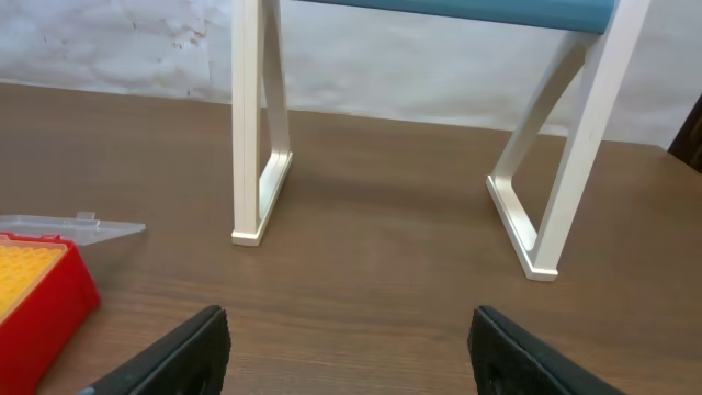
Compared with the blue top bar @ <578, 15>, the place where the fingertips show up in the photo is lower.
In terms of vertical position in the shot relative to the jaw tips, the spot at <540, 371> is further down.
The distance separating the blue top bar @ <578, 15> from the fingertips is 28.7 cm.
